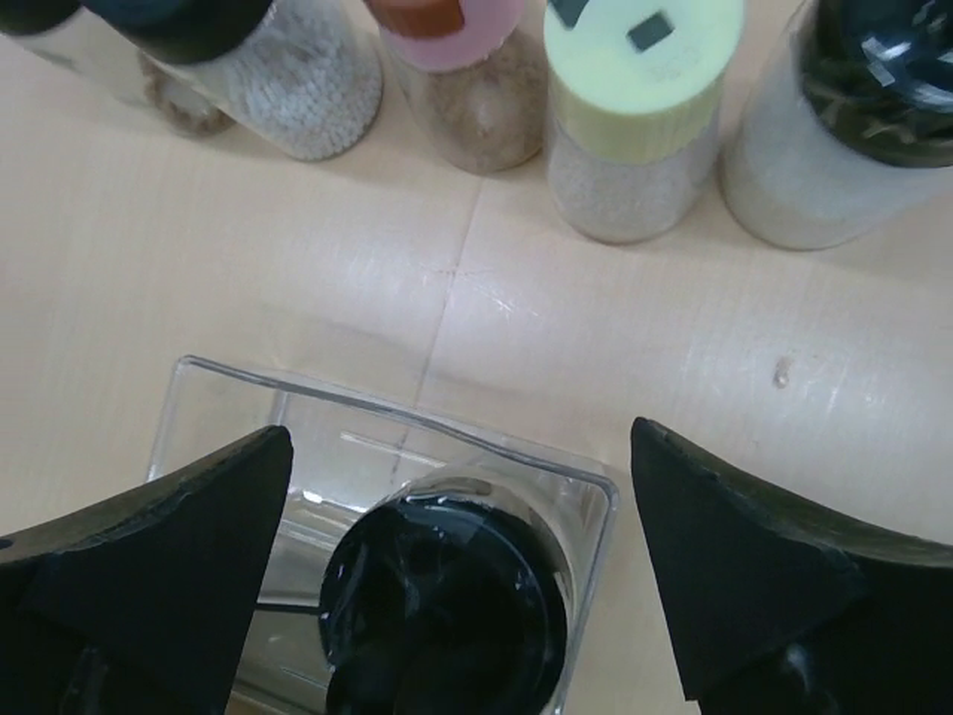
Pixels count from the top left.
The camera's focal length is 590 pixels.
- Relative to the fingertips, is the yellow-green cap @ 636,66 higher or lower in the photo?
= higher
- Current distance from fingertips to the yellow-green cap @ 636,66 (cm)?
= 9.9
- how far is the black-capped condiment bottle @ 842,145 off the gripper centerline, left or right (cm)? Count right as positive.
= 9.6
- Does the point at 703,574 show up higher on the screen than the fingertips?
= no
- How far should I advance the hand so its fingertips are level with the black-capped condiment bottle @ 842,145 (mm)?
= 53
